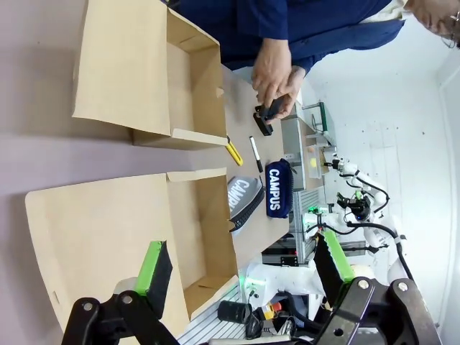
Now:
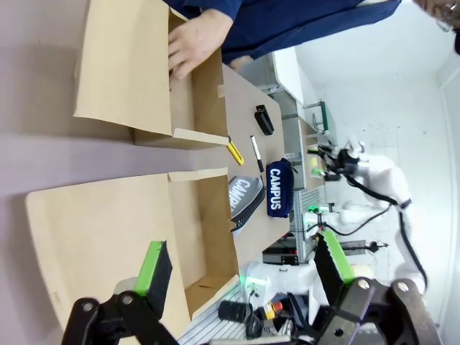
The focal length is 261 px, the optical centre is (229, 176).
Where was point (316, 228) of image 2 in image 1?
[316, 228]
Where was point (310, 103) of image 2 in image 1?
[309, 104]
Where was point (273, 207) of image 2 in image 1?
[272, 207]
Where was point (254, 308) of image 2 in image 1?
[254, 309]
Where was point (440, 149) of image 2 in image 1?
[439, 150]
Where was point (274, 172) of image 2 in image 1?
[274, 172]
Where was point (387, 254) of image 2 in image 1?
[387, 254]
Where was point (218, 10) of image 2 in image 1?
moved
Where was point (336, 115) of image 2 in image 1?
[336, 116]
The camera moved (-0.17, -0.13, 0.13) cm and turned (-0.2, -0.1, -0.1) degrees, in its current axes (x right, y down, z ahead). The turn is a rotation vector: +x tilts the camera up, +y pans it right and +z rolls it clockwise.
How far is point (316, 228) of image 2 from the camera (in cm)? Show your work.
Same point in image 1: (316, 228)
Lens distortion: small
Without the rotation = (316, 228) rotated by (0.2, 0.1, 0.1) degrees = (316, 227)
Parallax in y = 227 - 228 = -1 px, too small to triangulate
Estimated depth ~ 205.7 cm
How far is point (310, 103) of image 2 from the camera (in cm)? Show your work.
Same point in image 1: (309, 104)
Lens distortion: small
Without the rotation = (309, 104) rotated by (0.2, 0.1, 0.1) degrees = (310, 103)
Parallax in x = 310 - 310 = 0 px, too small to triangulate
Estimated depth ~ 206.3 cm
